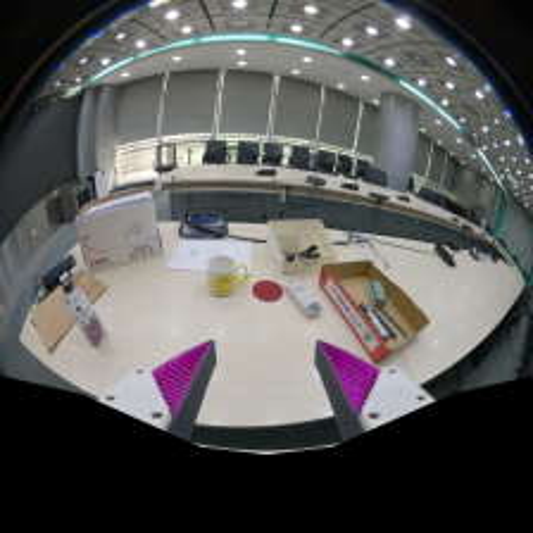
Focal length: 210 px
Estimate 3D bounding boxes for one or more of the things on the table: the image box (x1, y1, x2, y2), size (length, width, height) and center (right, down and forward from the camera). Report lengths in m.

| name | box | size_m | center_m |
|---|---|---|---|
| white remote control | [286, 278, 321, 319] | [0.135, 0.048, 0.027] | [0.100, 0.092, 0.583] |

